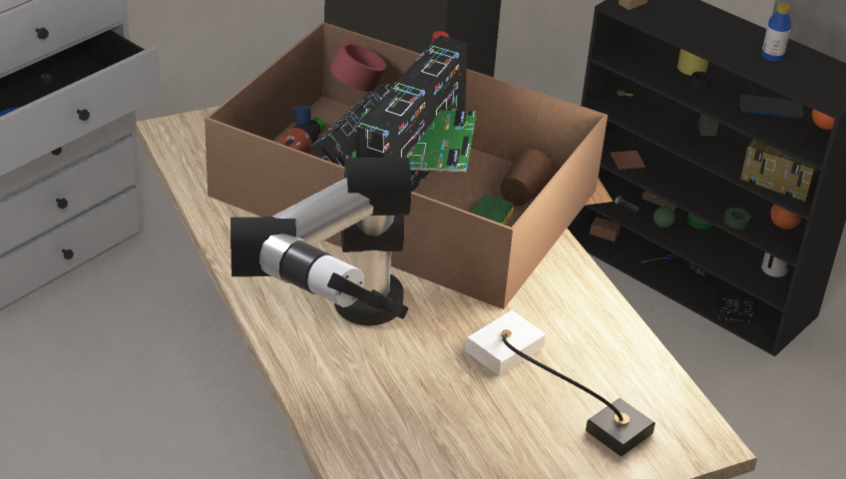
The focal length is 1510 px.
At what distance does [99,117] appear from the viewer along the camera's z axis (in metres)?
3.610

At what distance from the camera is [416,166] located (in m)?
2.619

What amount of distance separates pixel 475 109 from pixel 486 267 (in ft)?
1.483

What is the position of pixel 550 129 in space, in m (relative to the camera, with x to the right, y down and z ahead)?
(0.236, -0.204, 2.793)

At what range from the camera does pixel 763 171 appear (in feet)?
12.038

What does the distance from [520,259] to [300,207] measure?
45.6 centimetres

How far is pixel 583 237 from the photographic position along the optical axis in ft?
13.832

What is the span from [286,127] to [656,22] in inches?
47.14

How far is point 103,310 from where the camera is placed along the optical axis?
3877 mm

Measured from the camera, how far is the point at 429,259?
2562mm

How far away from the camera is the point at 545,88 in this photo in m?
4.835

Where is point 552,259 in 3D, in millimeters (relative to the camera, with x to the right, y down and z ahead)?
(228, 36, 2654)

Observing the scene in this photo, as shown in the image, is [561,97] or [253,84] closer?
[253,84]

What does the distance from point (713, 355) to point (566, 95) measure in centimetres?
124.2

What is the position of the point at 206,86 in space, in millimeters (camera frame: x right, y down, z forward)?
(-682, -482, 4735)

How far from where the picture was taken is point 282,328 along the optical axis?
2.473 m

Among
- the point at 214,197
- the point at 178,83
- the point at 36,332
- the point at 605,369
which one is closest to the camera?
the point at 605,369

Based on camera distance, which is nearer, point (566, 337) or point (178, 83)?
point (566, 337)

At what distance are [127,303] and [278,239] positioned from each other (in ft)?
5.923

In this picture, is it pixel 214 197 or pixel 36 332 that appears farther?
pixel 36 332

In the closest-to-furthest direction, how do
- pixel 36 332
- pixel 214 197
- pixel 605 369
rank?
pixel 605 369 → pixel 214 197 → pixel 36 332

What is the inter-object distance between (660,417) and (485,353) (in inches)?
11.58

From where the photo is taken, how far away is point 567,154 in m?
2.805
